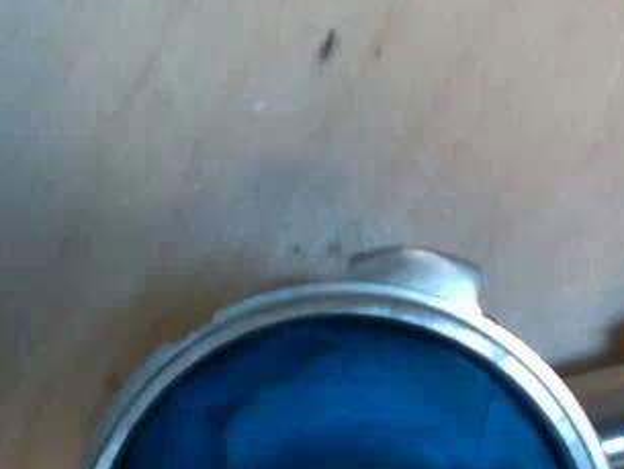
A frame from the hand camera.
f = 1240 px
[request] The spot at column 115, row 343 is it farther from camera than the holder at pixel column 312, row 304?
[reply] Yes.
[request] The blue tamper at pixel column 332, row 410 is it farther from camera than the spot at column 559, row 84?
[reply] No.
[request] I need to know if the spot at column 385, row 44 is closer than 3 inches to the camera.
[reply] No.
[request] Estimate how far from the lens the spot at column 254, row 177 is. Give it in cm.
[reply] 15.1 centimetres.
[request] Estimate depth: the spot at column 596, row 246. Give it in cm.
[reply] 15.8 centimetres.
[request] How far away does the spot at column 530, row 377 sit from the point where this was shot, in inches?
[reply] 4.9 inches.
